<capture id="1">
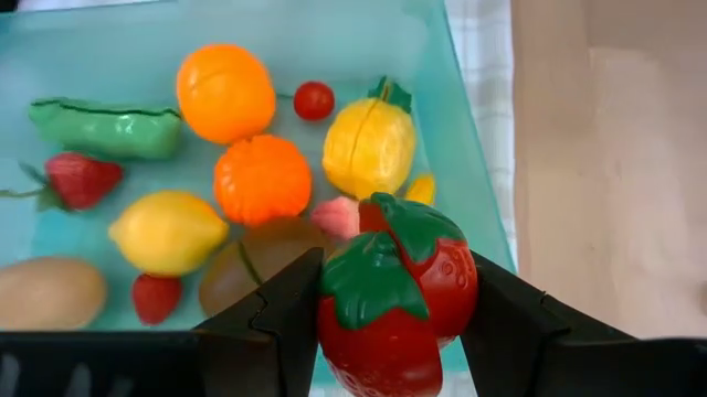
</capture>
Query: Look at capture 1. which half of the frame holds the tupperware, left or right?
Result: left
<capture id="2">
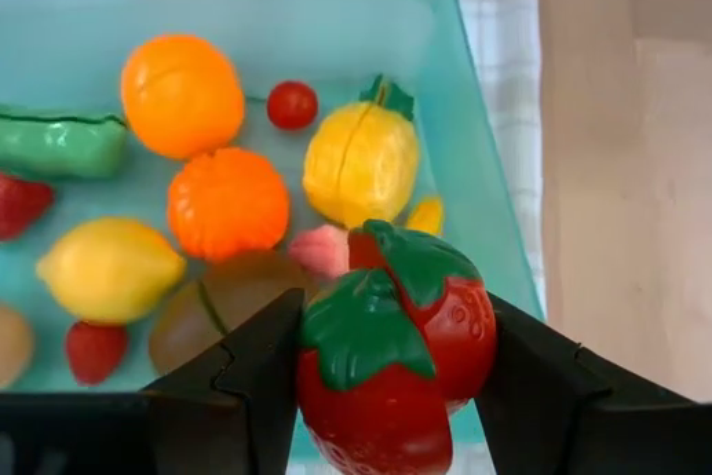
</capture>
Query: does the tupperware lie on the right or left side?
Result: left
